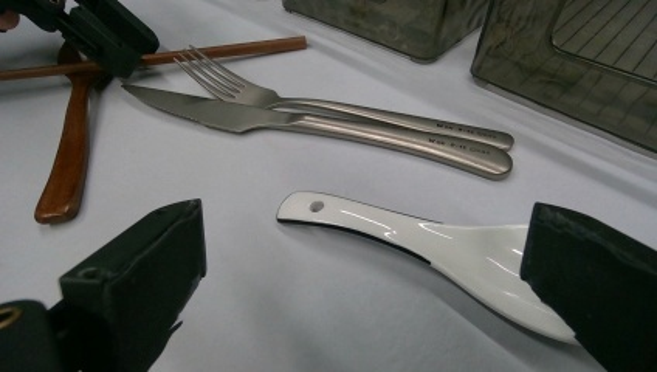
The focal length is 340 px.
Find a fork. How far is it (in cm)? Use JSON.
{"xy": [227, 86], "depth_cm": 21.2}
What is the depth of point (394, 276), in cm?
12.8
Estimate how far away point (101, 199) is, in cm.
16.5
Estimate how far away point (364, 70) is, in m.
0.215
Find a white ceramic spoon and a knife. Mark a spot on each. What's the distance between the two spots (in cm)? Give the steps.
White ceramic spoon: pixel (473, 253), depth ≈ 12.7 cm
Knife: pixel (478, 158), depth ≈ 15.7 cm
Offset in the image plane ≈ 4.1 cm
Depth offset = 15.7 - 12.7 = 3.0 cm
Distance = √(offset in the image plane² + depth offset²) = √(4.1² + 3.0²) = 5.1 cm
